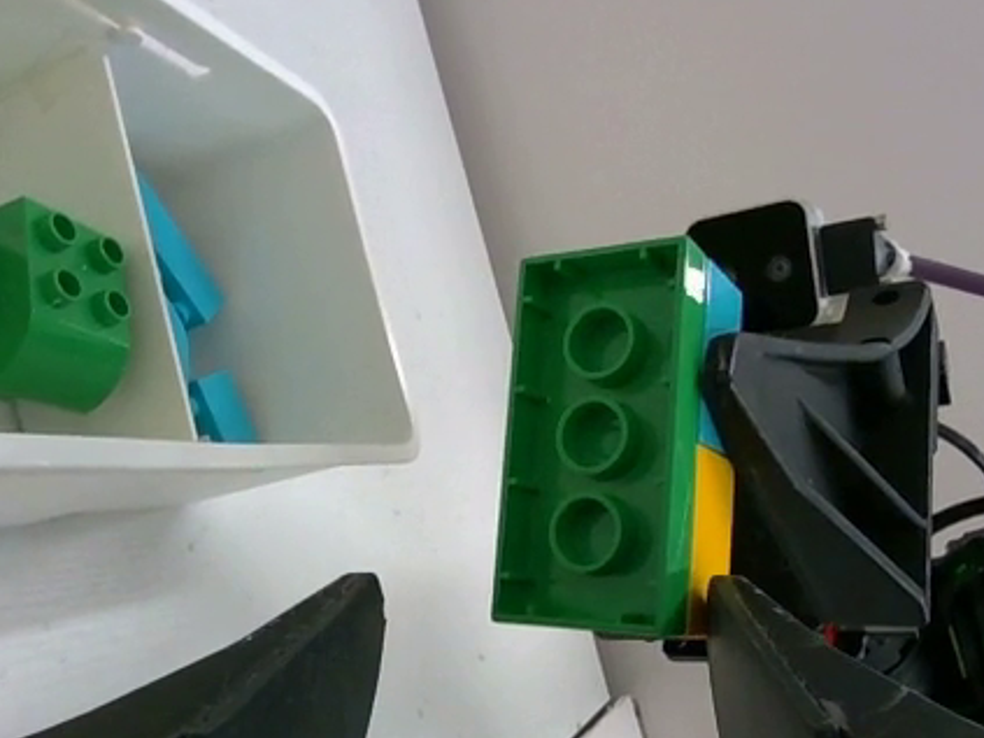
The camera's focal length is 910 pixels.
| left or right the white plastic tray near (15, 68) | left |
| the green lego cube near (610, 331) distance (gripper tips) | 4.5cm |
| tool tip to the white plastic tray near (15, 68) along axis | 17.7cm |
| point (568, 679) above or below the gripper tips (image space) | below |
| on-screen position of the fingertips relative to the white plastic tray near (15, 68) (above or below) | below |
